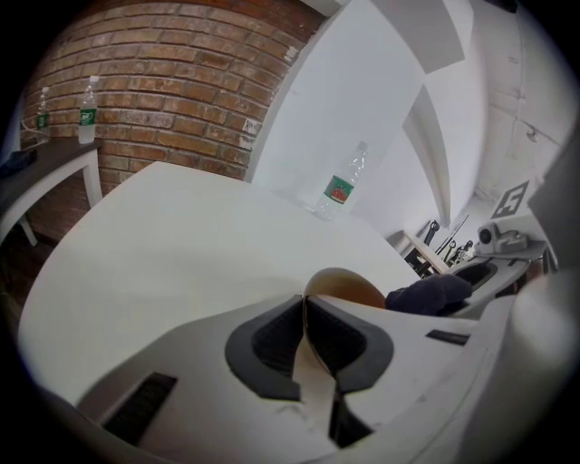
### closer one? point <191, 303> / point <254, 196>
Point <191, 303>

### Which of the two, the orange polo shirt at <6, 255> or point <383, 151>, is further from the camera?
Orange polo shirt not found

### Locate a white table with one point.
<181, 236>

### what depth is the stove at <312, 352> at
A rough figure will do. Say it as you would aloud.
Can't see any stove

